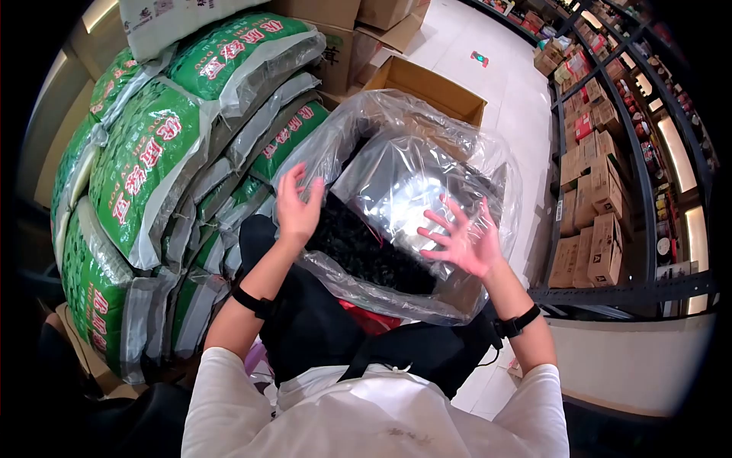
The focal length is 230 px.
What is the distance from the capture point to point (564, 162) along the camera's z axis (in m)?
1.120

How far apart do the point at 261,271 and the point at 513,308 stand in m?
0.430

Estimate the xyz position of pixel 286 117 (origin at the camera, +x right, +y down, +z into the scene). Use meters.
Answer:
(-0.276, -0.358, 0.674)

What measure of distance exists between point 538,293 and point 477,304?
2.949 ft

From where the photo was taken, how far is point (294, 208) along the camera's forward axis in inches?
14.22

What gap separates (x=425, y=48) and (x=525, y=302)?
1.842 metres

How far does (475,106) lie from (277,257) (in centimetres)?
85.6

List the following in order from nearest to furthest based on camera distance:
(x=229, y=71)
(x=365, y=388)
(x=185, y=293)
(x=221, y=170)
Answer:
1. (x=365, y=388)
2. (x=229, y=71)
3. (x=221, y=170)
4. (x=185, y=293)

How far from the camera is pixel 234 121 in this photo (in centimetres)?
45.9

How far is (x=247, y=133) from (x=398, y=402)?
2.302 feet

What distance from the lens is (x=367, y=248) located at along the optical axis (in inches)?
30.72

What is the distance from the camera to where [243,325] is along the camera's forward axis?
0.972 feet

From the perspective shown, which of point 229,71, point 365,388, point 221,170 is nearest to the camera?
point 365,388

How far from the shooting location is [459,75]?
1.379 meters

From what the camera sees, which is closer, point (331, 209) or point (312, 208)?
point (312, 208)

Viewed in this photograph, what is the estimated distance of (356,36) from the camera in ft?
1.801

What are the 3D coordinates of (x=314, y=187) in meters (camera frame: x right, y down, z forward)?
(-0.095, -0.067, 0.388)

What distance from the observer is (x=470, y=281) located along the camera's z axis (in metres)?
0.535

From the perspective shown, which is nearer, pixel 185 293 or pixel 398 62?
pixel 185 293

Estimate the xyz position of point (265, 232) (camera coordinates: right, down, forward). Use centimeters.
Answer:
(-25.0, 1.2, 52.1)

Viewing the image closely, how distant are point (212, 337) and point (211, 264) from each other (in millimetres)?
470

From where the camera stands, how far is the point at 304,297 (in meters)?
0.465
